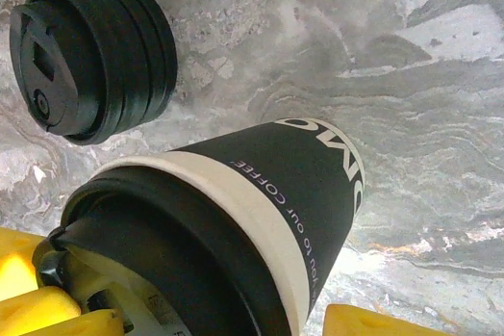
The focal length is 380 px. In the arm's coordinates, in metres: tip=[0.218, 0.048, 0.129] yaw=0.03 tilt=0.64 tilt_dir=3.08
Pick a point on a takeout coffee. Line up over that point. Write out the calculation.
Takeout coffee: pixel (237, 212)
Where the gripper would land: (224, 324)
Error right in the image ≈ -0.006 m, after correcting for the viewing angle (in raw pixels, the point is right of the landing spot)
Error up in the image ≈ 0.023 m
Image right, in the arm's axes = (cos(yaw), sin(yaw)) = (cos(0.03), sin(0.03)) = (1.000, 0.030)
Image up, in the arm's axes = (-sin(yaw), cos(yaw)) = (-0.030, 1.000)
Move = error right × image right + error up × image up = -0.006 × (1.000, 0.030) + 0.023 × (-0.030, 1.000) = (-0.007, 0.023) m
Target = tip + move = (0.218, 0.048) + (-0.007, 0.023) = (0.211, 0.071) m
Length of the move = √((-0.007)² + 0.023²) = 0.024 m
Already lined up (within 0.02 m)? 0.024 ≥ 0.02, so no
